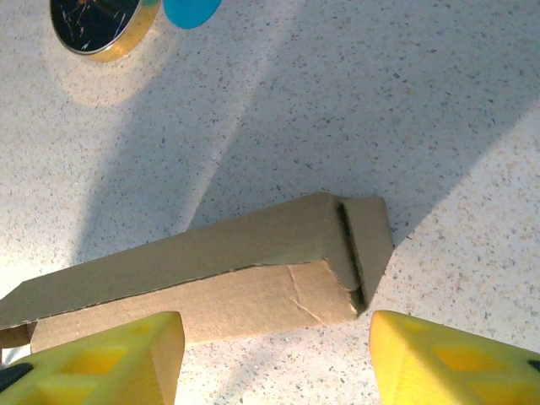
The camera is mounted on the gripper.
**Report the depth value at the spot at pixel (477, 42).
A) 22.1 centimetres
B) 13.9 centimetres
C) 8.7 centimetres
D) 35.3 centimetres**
A

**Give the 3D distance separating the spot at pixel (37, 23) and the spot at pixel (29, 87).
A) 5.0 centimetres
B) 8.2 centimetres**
B

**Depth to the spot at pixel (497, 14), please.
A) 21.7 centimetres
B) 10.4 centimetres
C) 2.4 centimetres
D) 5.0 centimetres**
A

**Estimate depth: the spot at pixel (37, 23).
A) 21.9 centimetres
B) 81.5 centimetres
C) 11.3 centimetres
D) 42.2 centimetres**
D

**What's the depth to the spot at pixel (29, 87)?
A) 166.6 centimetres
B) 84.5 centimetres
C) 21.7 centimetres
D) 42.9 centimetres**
D

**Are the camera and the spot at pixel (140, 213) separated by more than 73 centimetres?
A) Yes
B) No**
B

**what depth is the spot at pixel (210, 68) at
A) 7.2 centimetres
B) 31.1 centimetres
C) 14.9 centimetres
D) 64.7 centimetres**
B

